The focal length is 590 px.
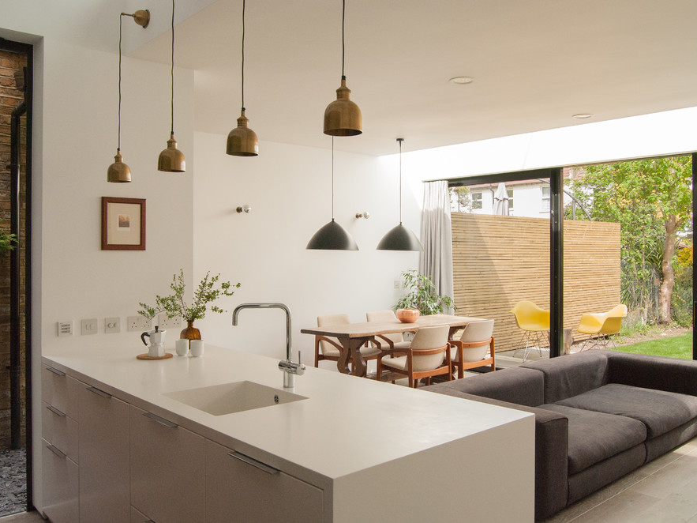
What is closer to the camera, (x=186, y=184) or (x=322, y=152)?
(x=186, y=184)

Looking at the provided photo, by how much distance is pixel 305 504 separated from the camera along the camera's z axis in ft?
5.05

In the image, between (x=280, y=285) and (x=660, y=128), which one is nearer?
(x=660, y=128)

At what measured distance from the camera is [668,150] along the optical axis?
18.4ft

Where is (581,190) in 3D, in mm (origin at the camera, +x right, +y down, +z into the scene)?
(2667, -809, 6755)

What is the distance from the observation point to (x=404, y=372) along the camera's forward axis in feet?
19.0

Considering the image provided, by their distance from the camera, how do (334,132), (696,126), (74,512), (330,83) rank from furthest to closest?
(696,126) > (330,83) > (74,512) > (334,132)

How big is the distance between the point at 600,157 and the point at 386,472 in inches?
213

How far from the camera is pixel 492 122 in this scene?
554 cm

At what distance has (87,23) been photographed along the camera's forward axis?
3.51m

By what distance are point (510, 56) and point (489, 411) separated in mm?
2343

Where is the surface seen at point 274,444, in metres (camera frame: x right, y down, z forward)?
(-0.22, 0.53, 1.74)

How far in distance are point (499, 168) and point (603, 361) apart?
2.88 metres

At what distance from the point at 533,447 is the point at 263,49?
2.66 m

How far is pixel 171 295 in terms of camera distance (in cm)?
379

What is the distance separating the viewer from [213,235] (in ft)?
20.3

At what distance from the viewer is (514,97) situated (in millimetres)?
4602

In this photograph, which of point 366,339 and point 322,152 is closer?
point 366,339

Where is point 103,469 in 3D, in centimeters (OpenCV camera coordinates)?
(-108, 92, 264)

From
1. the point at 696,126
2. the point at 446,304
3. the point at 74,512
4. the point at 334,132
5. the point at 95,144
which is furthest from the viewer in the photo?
the point at 446,304

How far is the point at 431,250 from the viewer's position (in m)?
8.01

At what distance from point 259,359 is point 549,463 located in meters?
1.66

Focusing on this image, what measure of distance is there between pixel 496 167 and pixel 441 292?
5.88 feet
